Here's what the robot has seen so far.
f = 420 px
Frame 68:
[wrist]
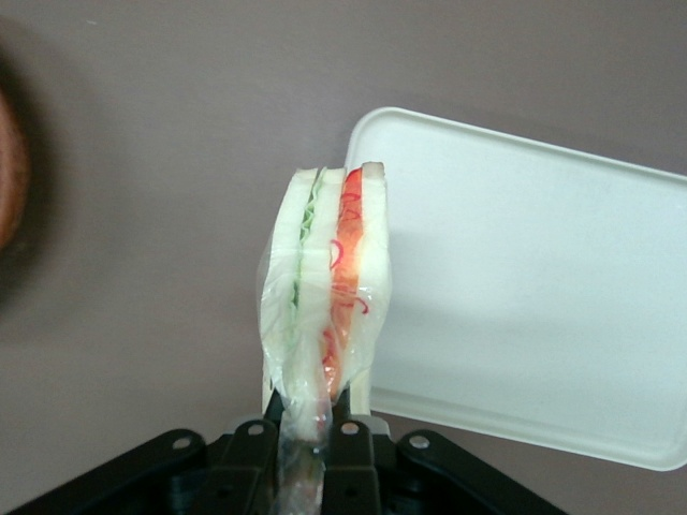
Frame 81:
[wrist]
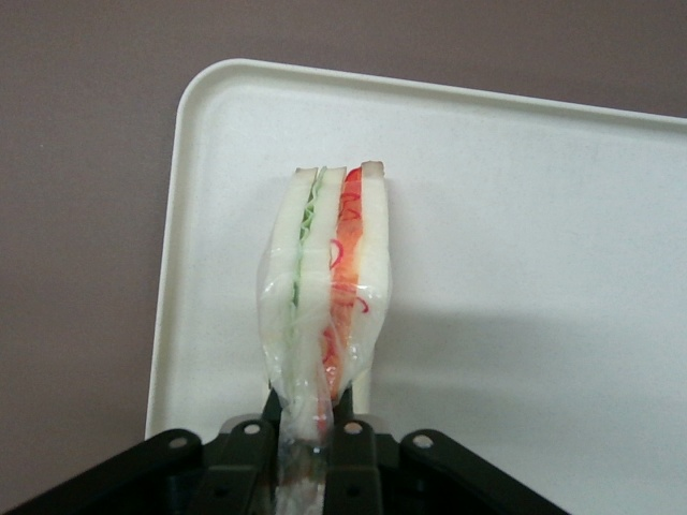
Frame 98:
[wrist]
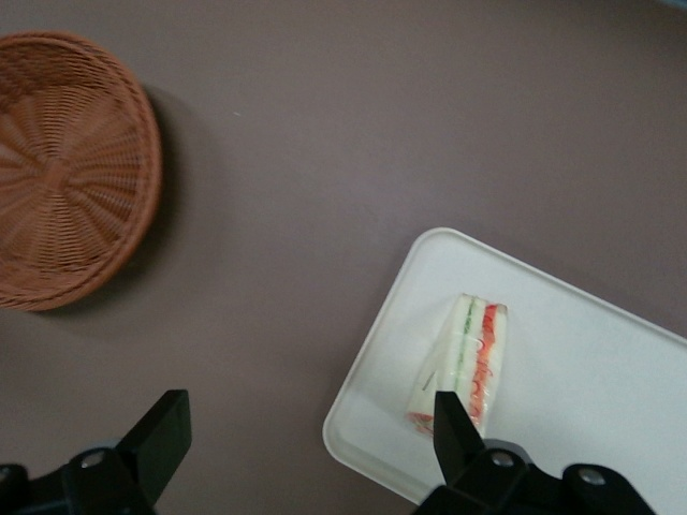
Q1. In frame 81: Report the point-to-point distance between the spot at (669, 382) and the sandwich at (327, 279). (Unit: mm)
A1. 222 mm

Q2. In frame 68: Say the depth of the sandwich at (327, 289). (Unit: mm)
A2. 154 mm

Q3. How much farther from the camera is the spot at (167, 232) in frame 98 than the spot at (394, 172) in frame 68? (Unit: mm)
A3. 105 mm

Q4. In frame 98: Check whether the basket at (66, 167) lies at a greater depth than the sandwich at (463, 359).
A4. Yes

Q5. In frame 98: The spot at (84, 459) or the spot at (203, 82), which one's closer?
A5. The spot at (84, 459)

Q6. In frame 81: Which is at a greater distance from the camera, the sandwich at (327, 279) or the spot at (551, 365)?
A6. The spot at (551, 365)

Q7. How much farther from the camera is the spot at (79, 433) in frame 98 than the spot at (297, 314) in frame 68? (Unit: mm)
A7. 322 mm

